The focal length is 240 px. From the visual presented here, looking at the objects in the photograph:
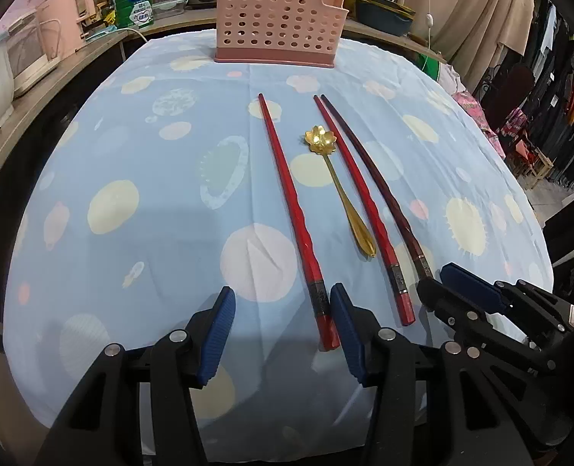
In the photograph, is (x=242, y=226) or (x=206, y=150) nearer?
(x=242, y=226)

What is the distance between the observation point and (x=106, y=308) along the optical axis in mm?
104

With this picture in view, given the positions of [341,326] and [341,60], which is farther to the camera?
[341,60]

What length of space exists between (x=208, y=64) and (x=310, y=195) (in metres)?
0.26

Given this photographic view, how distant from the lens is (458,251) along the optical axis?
0.522ft

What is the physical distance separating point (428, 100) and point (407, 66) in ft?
0.71

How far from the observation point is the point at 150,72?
0.23 meters

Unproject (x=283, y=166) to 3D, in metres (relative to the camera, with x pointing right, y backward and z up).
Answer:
(-0.002, -0.170, 0.050)

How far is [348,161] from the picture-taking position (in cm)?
18.2

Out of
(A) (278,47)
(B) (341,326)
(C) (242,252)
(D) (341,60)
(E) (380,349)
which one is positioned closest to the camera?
(E) (380,349)

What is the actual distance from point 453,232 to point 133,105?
0.35 metres

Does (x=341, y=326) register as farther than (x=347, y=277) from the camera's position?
No

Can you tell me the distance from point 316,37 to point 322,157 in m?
0.23

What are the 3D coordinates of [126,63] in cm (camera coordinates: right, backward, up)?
(-28.4, -26.1, 30.2)

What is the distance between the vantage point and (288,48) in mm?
258

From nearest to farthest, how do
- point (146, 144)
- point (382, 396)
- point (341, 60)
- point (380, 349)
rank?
point (382, 396)
point (380, 349)
point (146, 144)
point (341, 60)

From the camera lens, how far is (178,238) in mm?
134

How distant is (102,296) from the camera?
0.351 feet

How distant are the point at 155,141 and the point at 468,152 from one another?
375mm

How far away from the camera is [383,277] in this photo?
0.457 ft

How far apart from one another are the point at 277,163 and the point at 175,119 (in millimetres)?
113

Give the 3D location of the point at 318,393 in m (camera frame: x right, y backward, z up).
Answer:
(0.017, -0.102, -0.085)

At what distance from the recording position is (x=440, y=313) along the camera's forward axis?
4.39 inches
